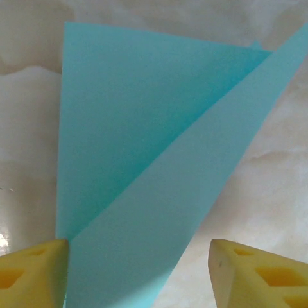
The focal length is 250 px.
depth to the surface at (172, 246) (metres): 0.095
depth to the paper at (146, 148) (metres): 0.095
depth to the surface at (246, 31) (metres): 0.105
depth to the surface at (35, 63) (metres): 0.084
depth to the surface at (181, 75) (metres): 0.095
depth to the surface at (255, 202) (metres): 0.123
